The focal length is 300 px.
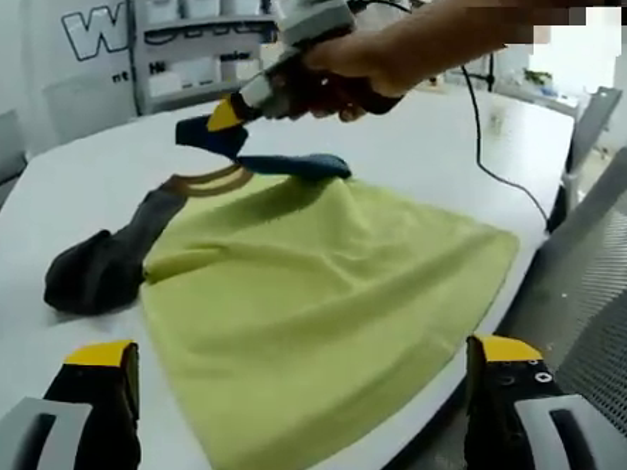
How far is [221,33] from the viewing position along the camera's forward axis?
2333 millimetres

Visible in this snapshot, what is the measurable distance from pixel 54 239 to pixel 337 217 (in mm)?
401

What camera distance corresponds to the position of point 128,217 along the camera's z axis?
36.5 cm

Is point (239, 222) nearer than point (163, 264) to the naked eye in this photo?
No

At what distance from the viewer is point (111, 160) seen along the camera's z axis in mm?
569

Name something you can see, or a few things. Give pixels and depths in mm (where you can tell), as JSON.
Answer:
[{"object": "brown collar", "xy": [211, 180], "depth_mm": 438}, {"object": "blue sleeve", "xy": [271, 162], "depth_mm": 365}, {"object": "grey mesh chair", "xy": [617, 278]}, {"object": "yellow-green shirt", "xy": [313, 306], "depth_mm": 233}, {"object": "white table", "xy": [58, 193], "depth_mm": 437}, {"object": "cable", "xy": [479, 136]}]

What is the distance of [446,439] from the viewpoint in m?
0.146

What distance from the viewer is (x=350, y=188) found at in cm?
40.0

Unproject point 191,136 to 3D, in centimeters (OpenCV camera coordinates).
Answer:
(-13.5, -10.7, 30.0)

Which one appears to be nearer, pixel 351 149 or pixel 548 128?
pixel 351 149

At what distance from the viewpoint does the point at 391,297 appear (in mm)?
242

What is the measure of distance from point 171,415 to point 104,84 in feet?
5.465

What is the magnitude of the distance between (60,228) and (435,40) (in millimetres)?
522

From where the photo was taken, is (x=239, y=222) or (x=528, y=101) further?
(x=528, y=101)

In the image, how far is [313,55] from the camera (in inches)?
8.76

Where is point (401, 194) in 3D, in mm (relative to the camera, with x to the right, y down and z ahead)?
(122, -54, 403)

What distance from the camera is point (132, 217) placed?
362mm

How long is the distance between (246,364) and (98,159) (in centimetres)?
67.6
